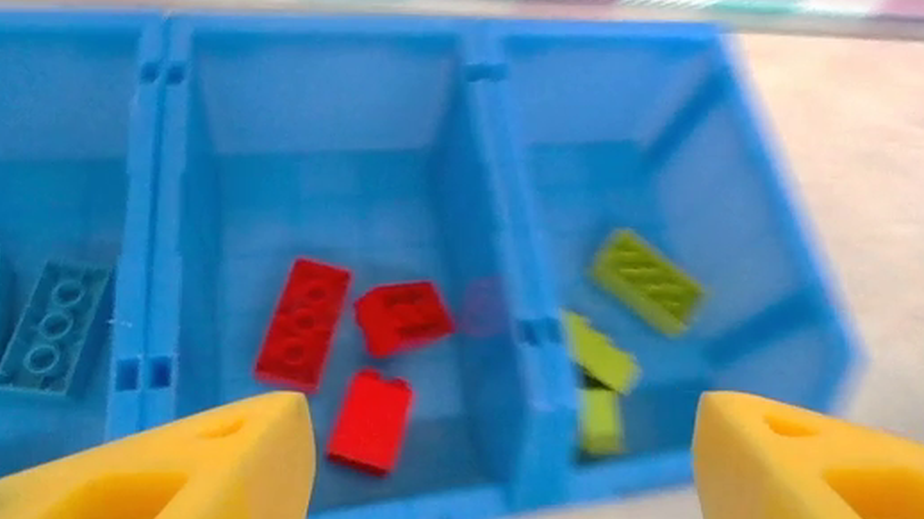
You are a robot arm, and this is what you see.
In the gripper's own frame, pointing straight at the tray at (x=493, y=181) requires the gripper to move down.
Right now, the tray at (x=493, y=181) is 23.6 centimeters from the gripper tips.
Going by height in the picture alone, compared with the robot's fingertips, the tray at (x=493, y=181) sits higher.
